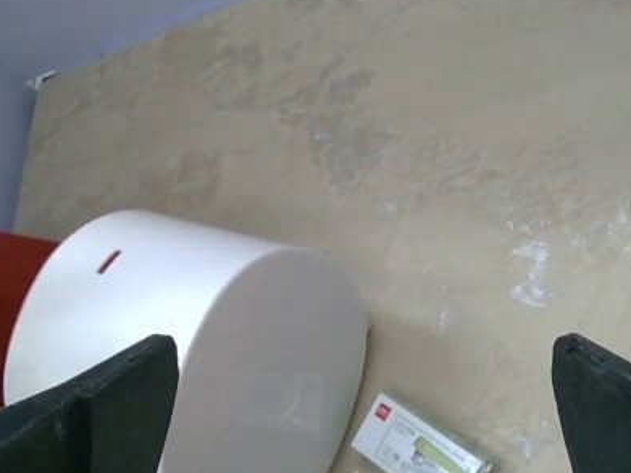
[INFO] the spot at pixel x=384, y=447 depth from viewpoint: 524 mm.
[INFO] farthest of the spot at pixel x=455, y=41 and the spot at pixel x=513, y=376: The spot at pixel x=455, y=41.
[INFO] the spot at pixel x=167, y=394 depth estimate: 143 mm.
[INFO] distance from camera to the spot at pixel x=65, y=470: 97 mm.
[INFO] more remote of the spot at pixel x=602, y=396 and the spot at pixel x=279, y=37: The spot at pixel x=279, y=37.
[INFO] real distance the spot at pixel x=167, y=394 to the spot at pixel x=384, y=447: 418 mm.
